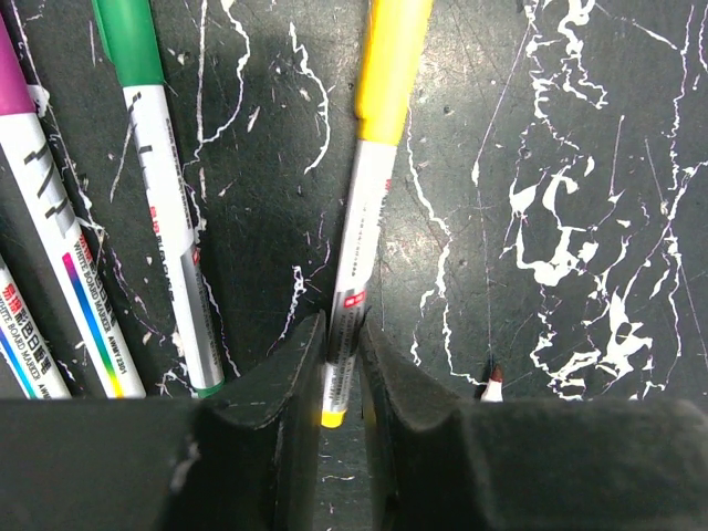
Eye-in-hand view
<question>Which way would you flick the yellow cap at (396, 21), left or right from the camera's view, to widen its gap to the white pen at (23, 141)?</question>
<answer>Right.</answer>
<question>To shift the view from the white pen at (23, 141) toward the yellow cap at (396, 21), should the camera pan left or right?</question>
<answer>Right.</answer>
